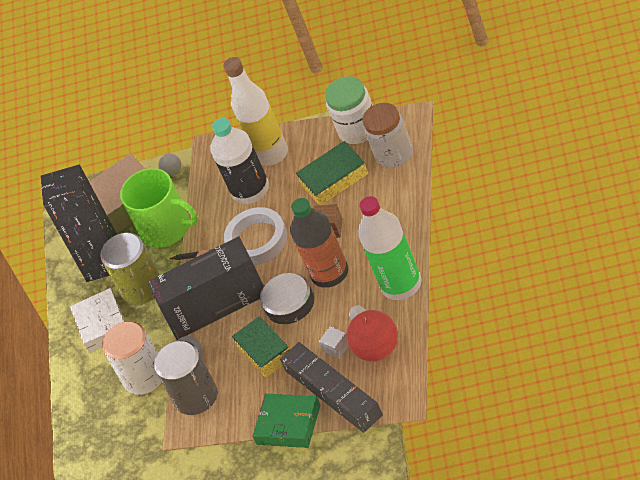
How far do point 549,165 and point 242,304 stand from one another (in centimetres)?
135.8

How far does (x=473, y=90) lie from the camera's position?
18.224 feet

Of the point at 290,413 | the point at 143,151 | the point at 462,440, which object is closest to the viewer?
the point at 290,413

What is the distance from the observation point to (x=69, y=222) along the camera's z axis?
4.197 metres

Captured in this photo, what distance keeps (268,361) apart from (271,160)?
1.449 ft

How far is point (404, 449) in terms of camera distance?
12.908 feet

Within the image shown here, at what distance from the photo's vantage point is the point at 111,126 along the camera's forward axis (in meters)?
5.785

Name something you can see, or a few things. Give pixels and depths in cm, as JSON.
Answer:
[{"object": "box", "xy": [207, 288], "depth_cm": 412.3}, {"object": "can", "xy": [287, 298], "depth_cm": 412.7}]

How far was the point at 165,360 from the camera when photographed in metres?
4.017

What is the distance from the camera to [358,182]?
168.79 inches

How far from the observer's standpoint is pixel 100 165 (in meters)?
5.719

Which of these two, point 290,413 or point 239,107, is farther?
point 239,107

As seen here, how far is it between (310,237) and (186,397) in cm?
32.2

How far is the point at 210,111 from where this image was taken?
18.799 ft

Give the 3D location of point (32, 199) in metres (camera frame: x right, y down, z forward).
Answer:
(-0.644, -0.091, 5.710)

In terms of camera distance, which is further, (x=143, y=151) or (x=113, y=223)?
(x=143, y=151)

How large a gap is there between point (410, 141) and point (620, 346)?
947mm

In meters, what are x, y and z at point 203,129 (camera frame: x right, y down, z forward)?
(-0.261, -0.247, 5.701)
